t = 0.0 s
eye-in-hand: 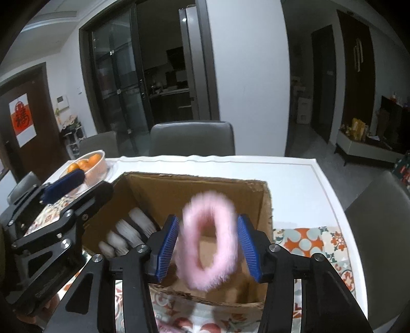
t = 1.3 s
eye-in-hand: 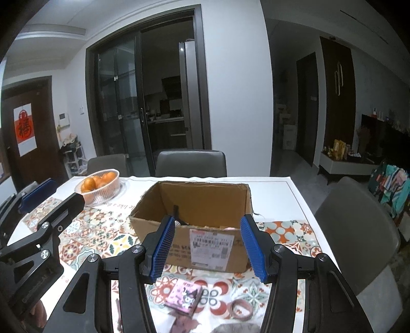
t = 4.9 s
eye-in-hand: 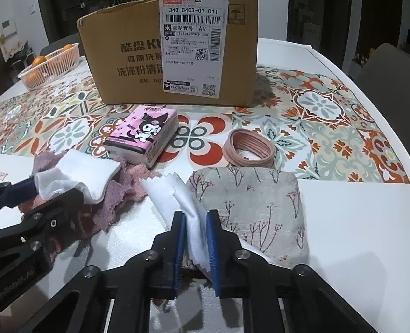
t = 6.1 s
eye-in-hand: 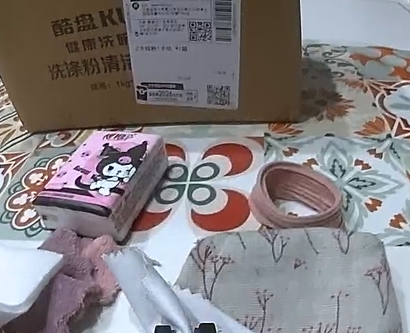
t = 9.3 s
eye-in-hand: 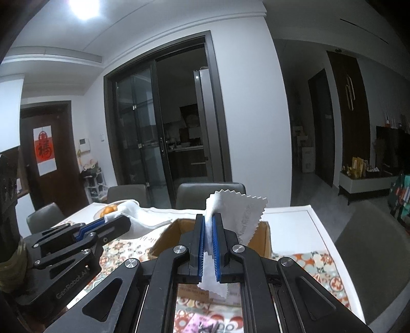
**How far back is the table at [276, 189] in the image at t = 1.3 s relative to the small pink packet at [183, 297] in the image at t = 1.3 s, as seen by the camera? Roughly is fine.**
36 centimeters

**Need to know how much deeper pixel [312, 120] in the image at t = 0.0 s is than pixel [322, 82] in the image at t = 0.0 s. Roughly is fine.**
70 centimeters

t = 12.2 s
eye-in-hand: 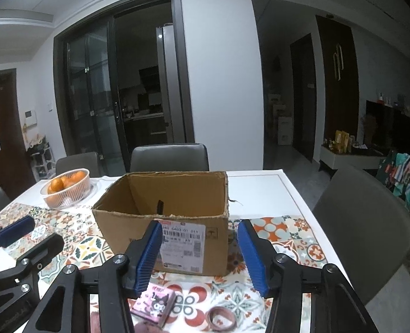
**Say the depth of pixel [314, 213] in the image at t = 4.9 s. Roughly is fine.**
15 centimeters

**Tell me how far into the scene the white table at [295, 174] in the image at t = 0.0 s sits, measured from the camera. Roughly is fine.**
42 centimeters

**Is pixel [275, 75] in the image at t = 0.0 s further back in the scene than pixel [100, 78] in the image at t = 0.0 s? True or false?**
false

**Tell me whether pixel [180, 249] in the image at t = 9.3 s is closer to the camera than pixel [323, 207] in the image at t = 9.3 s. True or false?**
true

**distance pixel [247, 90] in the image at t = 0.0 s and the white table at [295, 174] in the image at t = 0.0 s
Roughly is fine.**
92 centimeters

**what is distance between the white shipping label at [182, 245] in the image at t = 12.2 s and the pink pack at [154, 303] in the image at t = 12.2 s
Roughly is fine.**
11 centimeters

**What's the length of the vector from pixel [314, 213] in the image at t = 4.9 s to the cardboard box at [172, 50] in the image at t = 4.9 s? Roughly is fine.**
22 centimeters

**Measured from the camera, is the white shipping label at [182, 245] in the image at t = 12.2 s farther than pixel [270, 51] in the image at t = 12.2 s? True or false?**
false

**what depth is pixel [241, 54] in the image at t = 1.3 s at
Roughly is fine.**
112 centimeters

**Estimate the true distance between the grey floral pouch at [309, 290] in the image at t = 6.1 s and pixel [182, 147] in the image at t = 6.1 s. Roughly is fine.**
15 centimeters

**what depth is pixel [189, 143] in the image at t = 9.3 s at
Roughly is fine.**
381 centimeters

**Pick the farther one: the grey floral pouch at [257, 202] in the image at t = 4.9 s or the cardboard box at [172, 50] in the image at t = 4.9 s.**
the cardboard box

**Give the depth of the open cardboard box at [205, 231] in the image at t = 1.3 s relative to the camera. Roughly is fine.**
23 centimeters

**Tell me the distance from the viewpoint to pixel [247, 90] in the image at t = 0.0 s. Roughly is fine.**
106 centimeters

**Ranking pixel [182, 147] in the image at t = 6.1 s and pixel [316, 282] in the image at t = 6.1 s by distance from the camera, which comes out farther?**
pixel [182, 147] in the image at t = 6.1 s

